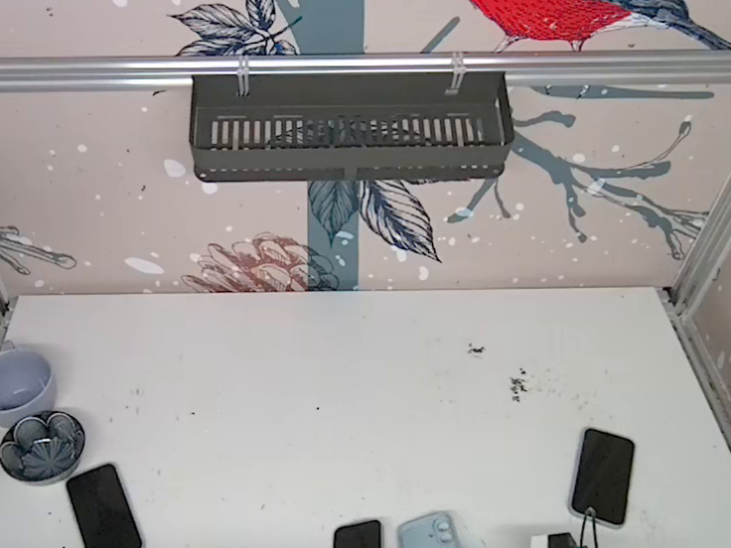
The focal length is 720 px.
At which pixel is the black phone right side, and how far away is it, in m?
(609, 466), 1.035 m
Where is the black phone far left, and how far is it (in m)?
(110, 532), 0.958 m
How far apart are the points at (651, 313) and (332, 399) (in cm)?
58.0
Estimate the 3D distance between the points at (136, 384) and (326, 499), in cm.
36.0
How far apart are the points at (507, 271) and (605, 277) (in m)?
0.172
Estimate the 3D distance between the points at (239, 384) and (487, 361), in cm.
40.1
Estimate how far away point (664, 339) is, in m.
1.208
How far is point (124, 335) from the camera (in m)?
1.226
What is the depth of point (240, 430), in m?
1.064
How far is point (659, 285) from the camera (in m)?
1.288
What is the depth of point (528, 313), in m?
1.230
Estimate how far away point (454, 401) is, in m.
1.112
